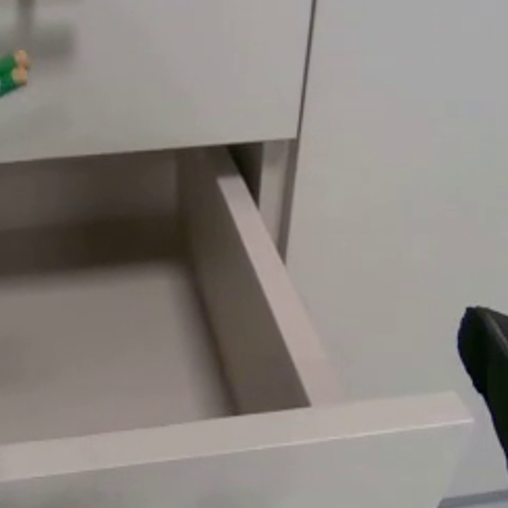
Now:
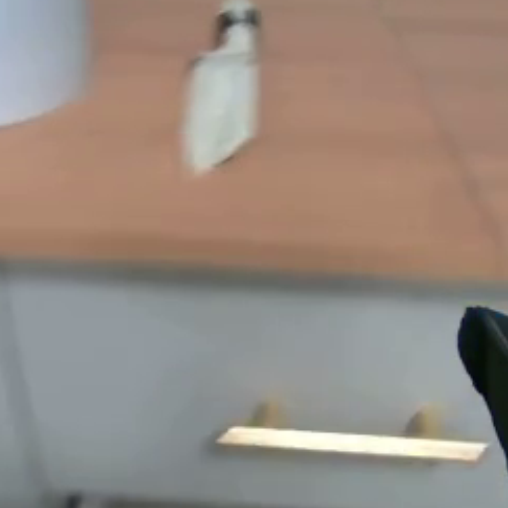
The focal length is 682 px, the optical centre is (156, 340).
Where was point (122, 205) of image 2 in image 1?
out of view
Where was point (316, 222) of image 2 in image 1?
out of view
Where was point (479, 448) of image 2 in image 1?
out of view
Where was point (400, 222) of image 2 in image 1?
out of view
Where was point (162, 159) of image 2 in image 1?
out of view
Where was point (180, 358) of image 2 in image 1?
out of view
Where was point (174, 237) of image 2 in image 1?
out of view
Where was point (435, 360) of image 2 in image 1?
out of view
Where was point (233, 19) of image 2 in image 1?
out of view
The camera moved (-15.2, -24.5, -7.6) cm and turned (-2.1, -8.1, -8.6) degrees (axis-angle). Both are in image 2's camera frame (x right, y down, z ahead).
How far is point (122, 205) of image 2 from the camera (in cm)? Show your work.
Same point in image 1: out of view, so can't triangulate
Depth ≈ 32.8 cm
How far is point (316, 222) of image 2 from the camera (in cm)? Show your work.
Same point in image 1: out of view, so can't triangulate
Depth ≈ 31.6 cm
